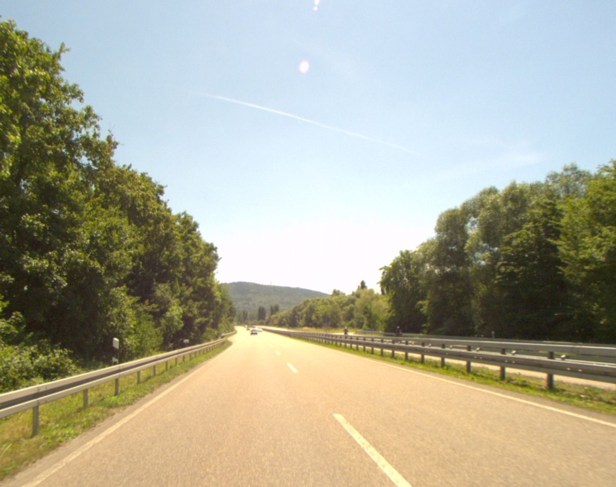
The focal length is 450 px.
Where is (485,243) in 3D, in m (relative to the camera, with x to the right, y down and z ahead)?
(16.68, 0.45, 46.35)

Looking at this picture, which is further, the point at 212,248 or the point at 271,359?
the point at 212,248

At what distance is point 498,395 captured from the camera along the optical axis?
10368 millimetres

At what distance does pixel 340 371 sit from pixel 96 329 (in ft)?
30.2

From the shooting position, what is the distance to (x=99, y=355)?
56.5 ft

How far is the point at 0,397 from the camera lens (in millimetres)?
9098

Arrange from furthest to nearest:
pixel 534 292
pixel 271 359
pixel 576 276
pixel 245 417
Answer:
1. pixel 534 292
2. pixel 576 276
3. pixel 271 359
4. pixel 245 417

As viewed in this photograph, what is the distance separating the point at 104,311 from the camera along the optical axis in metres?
15.8

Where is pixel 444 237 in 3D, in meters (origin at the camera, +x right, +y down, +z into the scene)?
(14.41, -0.16, 51.87)

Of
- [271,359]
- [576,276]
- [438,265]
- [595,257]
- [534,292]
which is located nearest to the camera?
[271,359]

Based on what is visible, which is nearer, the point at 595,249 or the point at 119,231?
the point at 119,231

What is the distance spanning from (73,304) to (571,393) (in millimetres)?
13897

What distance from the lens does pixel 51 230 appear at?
1390 centimetres

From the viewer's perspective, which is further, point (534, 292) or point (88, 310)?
point (534, 292)

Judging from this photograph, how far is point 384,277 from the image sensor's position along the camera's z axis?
75055 mm

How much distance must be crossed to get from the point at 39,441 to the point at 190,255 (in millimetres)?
27428

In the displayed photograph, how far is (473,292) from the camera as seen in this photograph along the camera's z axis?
53989mm

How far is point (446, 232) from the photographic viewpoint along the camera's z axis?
176 ft

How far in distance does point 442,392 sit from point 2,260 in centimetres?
1248

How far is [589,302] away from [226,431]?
33.4 meters

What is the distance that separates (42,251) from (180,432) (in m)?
9.32

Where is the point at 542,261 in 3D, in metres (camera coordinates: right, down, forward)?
(19.05, 1.89, 40.20)

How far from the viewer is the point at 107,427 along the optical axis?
699 centimetres
